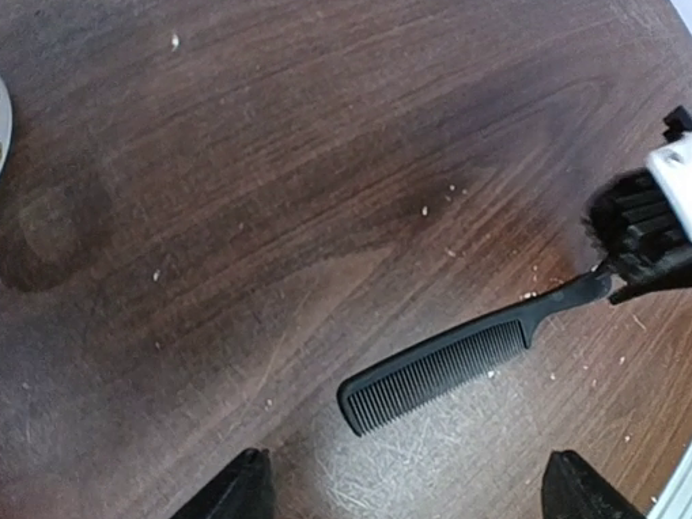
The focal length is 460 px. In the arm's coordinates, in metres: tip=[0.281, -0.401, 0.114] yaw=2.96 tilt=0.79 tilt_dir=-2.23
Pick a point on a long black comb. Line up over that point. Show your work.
Long black comb: at (439, 363)
Spot straight below the gripper: (307, 419)
Offset right in the image ≈ 0.064 m
Offset up in the image ≈ 0.026 m
Image right, in the arm's axes = (cos(yaw), sin(yaw)) = (cos(2.96), sin(2.96)) = (-0.984, 0.181)
Image up, in the arm's axes = (-sin(yaw), cos(yaw)) = (-0.181, -0.984)
Move = offset right · image right + offset up · image up = 0.064 · (-0.984, 0.181) + 0.026 · (-0.181, -0.984) = (-0.068, -0.014) m
New position = tip + move = (0.281, -0.401) + (-0.068, -0.014) = (0.213, -0.415) m
Distance to move = √((-0.068)² + (-0.014)²) = 0.069 m
Lined up already (within 0.02 m)? 0.069 ≥ 0.02, so no
